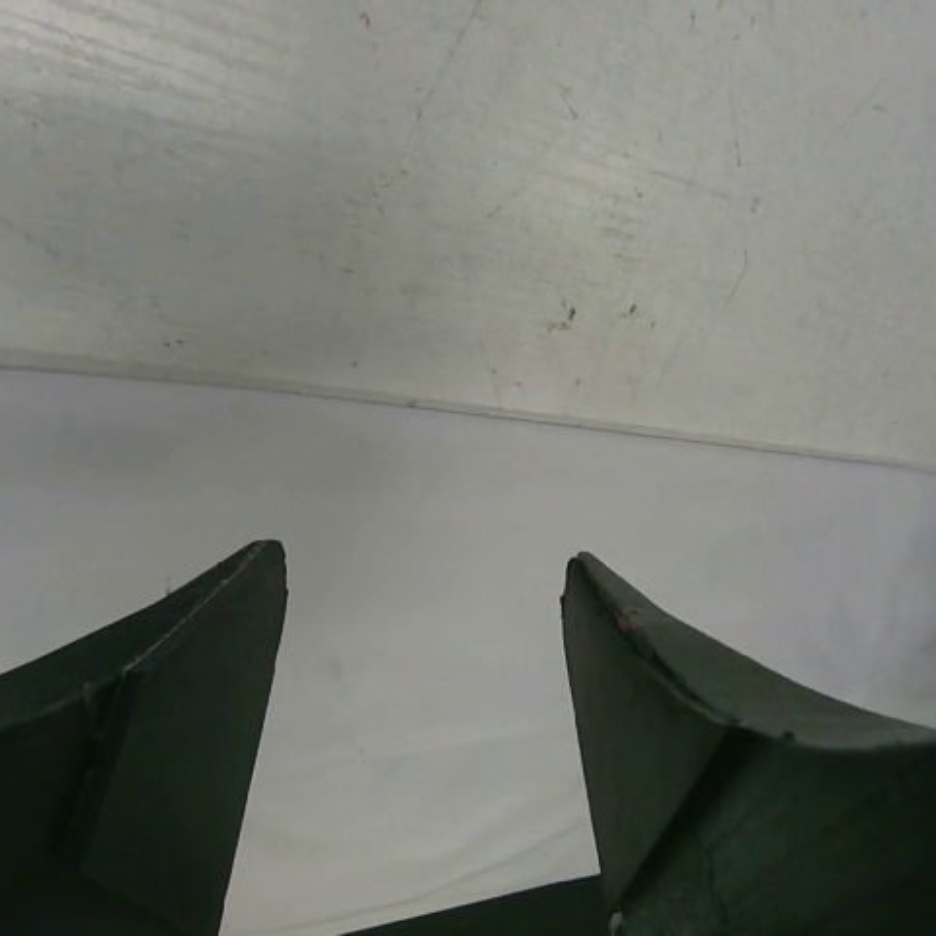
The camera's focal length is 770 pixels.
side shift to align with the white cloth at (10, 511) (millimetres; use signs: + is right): -108
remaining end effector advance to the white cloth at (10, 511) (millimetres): 34
